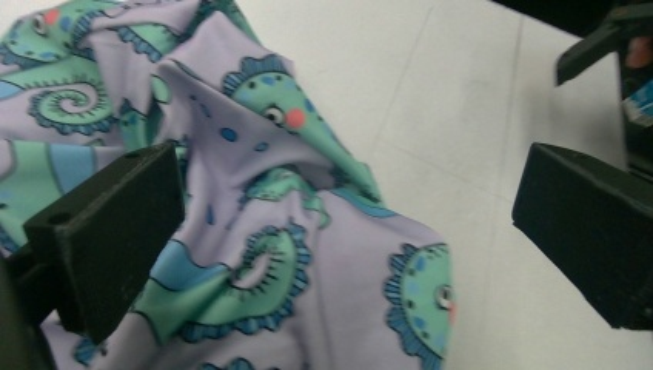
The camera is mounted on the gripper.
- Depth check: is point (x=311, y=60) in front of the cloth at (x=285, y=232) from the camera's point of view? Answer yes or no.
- no
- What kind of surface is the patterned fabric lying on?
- A flat, whitish surface
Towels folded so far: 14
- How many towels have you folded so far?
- I have folded 14 towels so far.
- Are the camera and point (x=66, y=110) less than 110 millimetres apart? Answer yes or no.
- no
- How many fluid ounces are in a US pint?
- 16 fluid ounces
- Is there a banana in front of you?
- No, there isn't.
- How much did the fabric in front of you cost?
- I can't tell its price from the photo.
